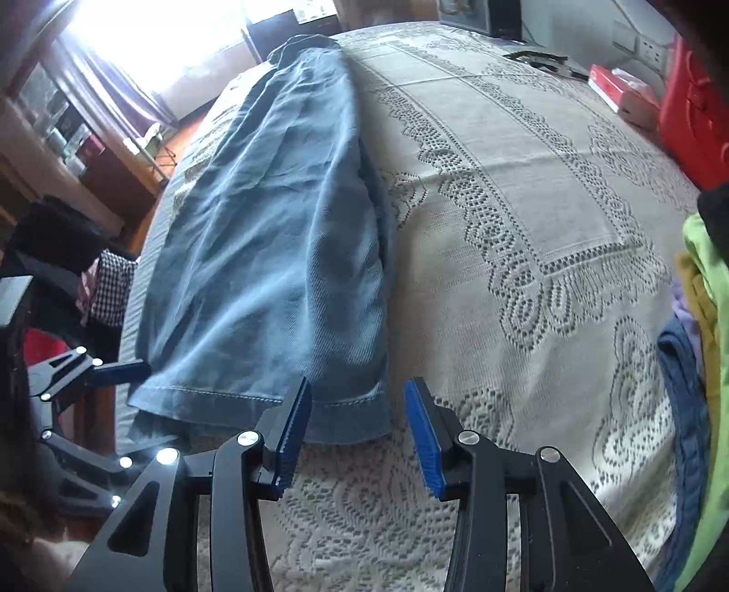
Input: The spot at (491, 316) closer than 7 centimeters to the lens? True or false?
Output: False
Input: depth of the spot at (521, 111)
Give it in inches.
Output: Around 8.6 inches
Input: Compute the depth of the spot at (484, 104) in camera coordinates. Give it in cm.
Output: Around 23.6 centimeters
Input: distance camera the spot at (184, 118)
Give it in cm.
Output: Around 302.6 centimeters
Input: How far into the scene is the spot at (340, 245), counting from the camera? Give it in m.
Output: Around 0.156 meters
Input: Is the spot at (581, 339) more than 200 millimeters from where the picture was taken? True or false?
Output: False
